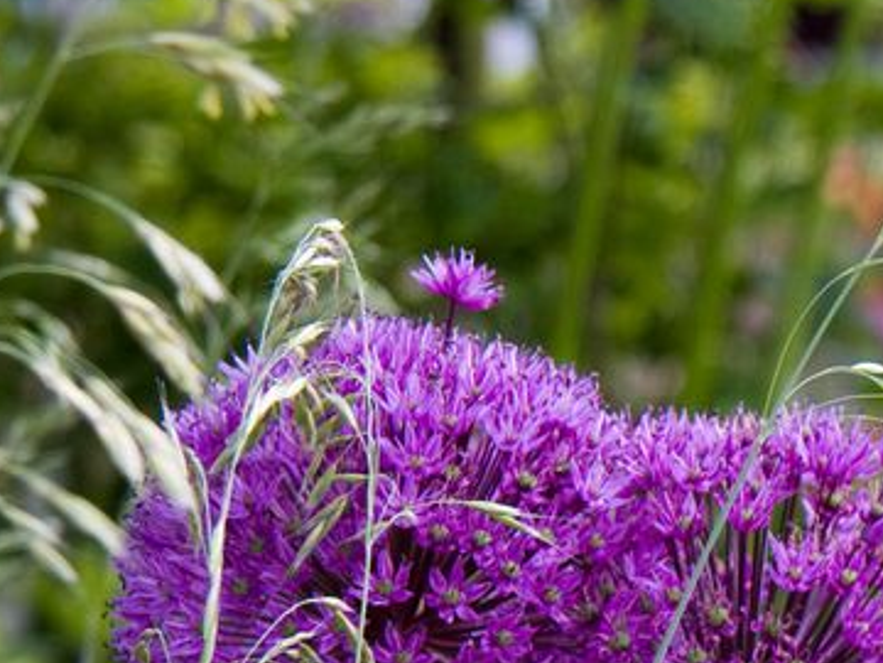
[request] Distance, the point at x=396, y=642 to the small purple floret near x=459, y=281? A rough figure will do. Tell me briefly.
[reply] Around 7 centimeters.
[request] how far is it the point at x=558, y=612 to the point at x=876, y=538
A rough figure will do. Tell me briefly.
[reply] I'd say 7 centimeters.
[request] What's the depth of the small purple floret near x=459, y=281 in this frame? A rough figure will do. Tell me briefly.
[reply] I'd estimate 63 centimeters.
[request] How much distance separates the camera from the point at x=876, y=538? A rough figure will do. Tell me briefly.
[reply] Approximately 64 centimeters.
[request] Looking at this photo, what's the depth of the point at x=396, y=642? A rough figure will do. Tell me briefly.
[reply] 62 centimeters.
